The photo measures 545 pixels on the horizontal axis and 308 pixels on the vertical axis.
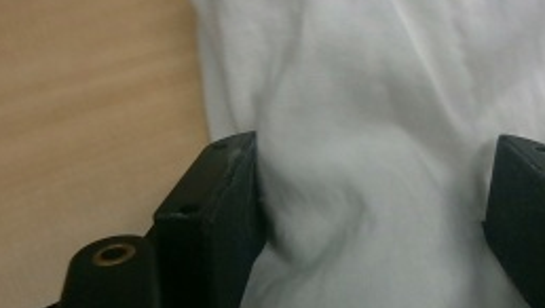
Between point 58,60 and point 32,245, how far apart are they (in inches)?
2.18

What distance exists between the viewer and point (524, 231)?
77 millimetres

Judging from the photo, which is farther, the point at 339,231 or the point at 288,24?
the point at 288,24

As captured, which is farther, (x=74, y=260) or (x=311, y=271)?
(x=311, y=271)

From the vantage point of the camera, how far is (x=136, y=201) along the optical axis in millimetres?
119

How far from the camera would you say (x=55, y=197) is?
0.12m

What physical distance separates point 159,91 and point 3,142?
0.04 m

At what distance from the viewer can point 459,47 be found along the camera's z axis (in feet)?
0.38

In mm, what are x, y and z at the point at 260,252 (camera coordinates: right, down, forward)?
(-2, 20, 96)

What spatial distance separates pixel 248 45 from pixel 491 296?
8.3 cm

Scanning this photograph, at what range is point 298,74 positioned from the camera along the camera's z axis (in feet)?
0.36

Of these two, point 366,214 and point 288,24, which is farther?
point 288,24

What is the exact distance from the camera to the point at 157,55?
0.14m

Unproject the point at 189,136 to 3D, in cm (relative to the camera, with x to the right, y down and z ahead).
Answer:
(-2.1, -0.5, 12.3)

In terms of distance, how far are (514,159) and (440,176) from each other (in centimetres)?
1.8

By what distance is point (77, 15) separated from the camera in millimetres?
150

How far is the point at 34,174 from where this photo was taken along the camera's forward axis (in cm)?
12.5
